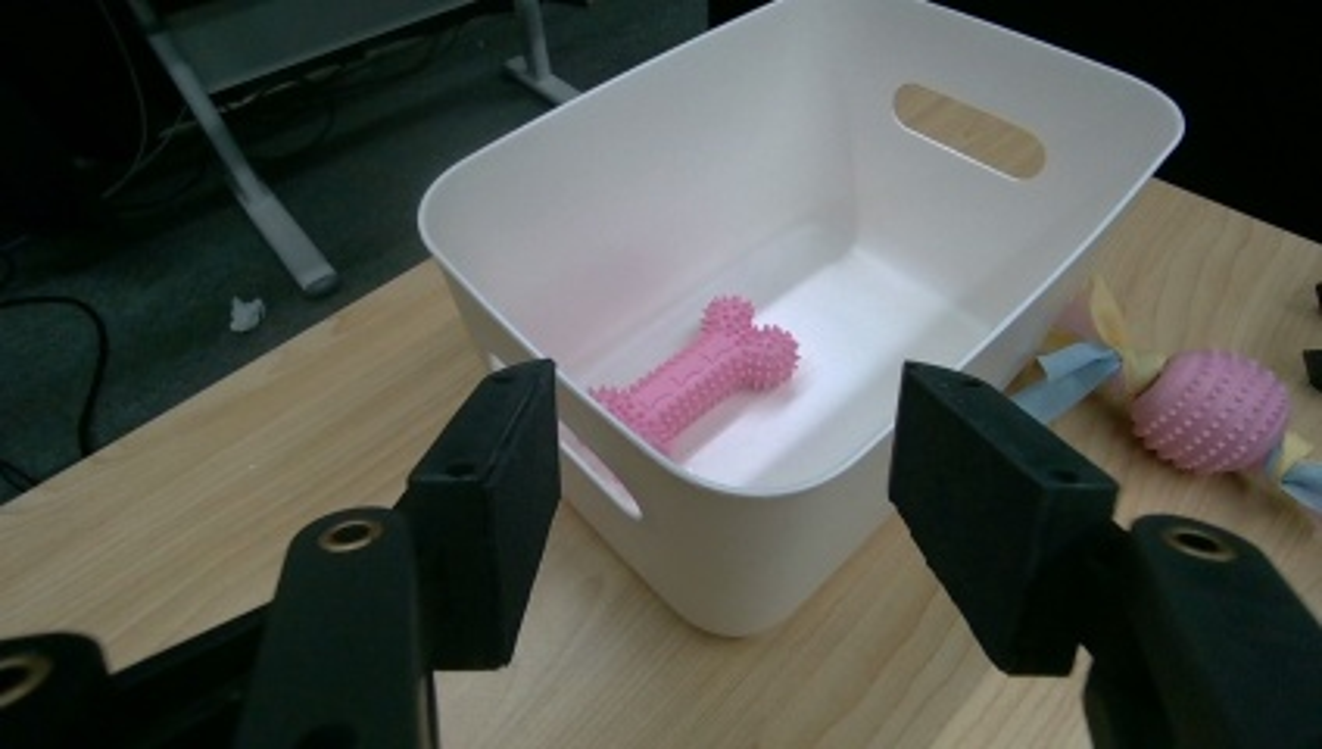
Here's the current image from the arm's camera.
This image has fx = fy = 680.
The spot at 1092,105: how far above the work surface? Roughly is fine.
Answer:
Roughly 5 inches.
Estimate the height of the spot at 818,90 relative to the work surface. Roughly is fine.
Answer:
Roughly 4 inches.
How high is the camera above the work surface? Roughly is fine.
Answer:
Roughly 12 inches.
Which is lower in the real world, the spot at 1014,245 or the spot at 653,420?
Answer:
The spot at 653,420.
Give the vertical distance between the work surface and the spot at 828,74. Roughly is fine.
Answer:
Roughly 4 inches.
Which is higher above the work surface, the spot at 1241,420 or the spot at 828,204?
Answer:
The spot at 1241,420.
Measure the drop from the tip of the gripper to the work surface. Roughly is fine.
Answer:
Roughly 8 inches.
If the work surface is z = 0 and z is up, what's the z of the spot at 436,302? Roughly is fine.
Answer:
Roughly 0 inches.
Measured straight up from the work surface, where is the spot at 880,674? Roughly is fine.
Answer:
Roughly 0 inches.
